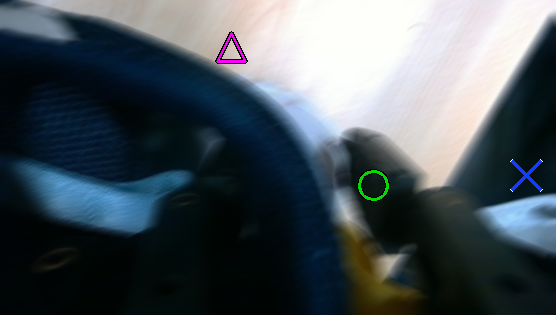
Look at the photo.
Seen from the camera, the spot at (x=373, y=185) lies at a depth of nine centimetres.
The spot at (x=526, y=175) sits twenty-three centimetres from the camera.
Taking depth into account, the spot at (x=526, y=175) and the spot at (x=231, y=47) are twenty-five centimetres apart.
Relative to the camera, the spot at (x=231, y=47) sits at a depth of thirteen centimetres.
